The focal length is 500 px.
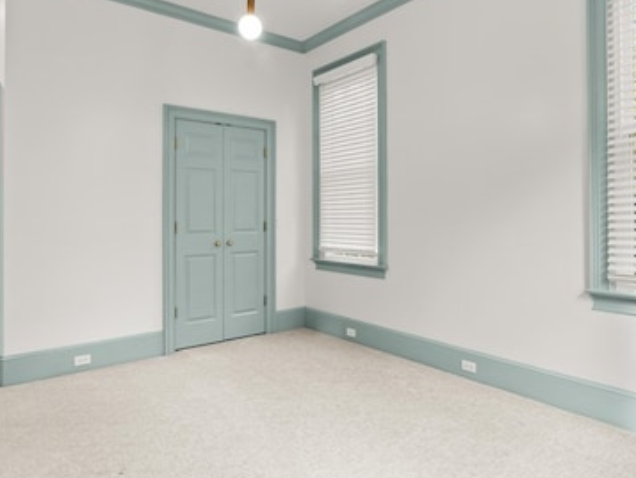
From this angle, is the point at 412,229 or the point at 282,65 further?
the point at 282,65

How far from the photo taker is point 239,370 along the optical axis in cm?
401

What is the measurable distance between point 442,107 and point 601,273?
1640 millimetres

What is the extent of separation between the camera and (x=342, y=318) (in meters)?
4.86

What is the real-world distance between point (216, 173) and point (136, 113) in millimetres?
896

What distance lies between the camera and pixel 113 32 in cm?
403

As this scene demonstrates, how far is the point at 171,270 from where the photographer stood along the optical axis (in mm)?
4458

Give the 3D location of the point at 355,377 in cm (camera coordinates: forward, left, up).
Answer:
(378, -28, -100)

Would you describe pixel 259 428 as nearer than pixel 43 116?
Yes

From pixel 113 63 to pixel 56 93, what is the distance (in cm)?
52

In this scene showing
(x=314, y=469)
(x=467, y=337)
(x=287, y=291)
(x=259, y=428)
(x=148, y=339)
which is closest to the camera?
(x=314, y=469)

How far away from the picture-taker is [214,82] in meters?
4.65

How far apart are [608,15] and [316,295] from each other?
354 centimetres

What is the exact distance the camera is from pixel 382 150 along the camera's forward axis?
4313 millimetres

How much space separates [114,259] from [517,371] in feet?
10.3

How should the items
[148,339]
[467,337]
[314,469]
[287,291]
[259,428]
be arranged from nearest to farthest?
[314,469] → [259,428] → [467,337] → [148,339] → [287,291]

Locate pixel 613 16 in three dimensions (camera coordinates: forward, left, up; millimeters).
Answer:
(2702, -1679, 1260)

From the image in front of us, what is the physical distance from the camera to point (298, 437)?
2823mm

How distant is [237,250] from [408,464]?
9.47ft

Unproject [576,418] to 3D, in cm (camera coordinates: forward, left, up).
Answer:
(296, -150, -103)

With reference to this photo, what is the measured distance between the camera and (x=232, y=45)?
4722mm

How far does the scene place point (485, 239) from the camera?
3.49 m

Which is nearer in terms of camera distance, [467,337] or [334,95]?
[467,337]
